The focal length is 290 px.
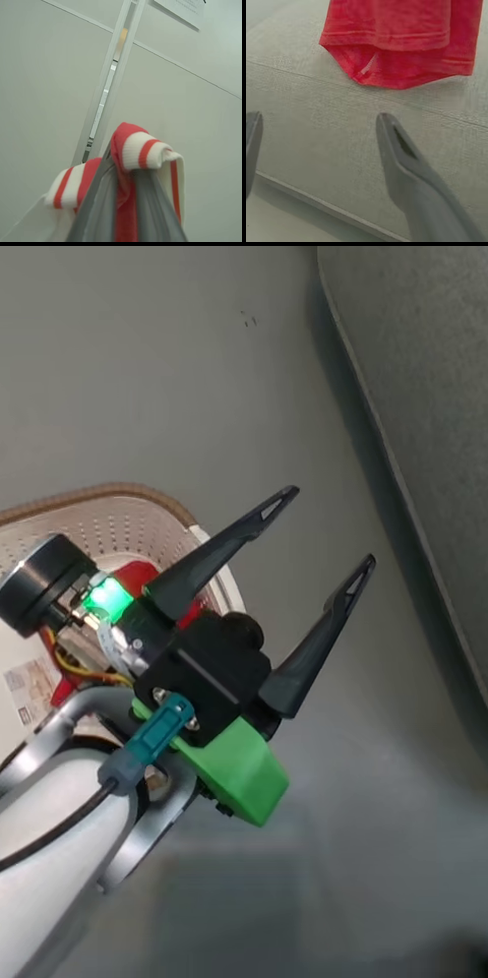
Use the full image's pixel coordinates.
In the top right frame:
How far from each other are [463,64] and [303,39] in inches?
8.71

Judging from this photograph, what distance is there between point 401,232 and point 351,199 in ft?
0.281

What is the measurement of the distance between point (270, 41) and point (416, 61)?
0.750ft

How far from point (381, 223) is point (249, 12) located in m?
0.680

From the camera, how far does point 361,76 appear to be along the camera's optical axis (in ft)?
1.116

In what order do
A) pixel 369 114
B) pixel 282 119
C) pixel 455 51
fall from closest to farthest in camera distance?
pixel 455 51 → pixel 369 114 → pixel 282 119

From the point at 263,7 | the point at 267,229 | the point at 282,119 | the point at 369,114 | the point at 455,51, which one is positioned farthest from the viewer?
the point at 263,7

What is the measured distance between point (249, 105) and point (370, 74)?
0.196m

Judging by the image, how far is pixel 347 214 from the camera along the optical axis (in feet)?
1.483

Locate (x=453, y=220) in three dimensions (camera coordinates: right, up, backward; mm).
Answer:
(20, -23, -72)

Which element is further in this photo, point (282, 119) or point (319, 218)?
point (319, 218)

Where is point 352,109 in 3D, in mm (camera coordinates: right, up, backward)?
(-18, 14, -355)

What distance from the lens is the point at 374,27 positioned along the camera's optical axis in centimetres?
30.2

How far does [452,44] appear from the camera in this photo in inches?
11.84

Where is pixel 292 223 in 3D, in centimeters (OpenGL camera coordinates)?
(-14.4, -20.0, -54.5)

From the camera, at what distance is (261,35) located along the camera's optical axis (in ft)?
1.405

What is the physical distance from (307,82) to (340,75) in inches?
1.80

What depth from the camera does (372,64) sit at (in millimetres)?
334

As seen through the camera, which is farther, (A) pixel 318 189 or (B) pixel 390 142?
(A) pixel 318 189

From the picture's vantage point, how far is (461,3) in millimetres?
279

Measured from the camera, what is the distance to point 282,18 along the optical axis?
457mm

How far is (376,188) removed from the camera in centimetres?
38.7

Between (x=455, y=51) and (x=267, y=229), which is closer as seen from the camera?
(x=455, y=51)
